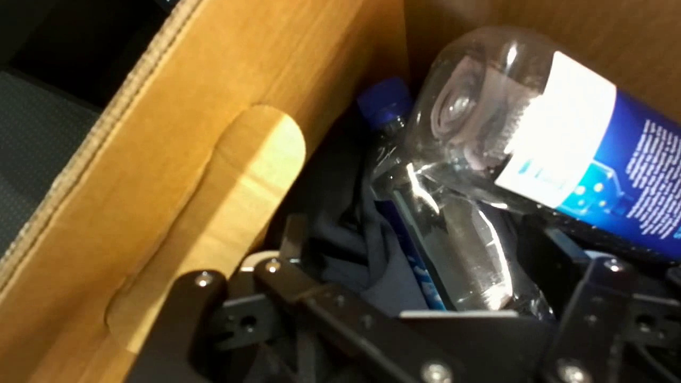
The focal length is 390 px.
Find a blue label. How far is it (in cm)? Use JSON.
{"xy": [580, 143], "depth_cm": 13.7}
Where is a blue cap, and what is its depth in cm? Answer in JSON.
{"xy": [387, 101], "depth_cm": 21.1}
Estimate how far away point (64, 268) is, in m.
0.111
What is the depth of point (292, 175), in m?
0.147
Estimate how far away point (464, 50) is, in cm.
15.4
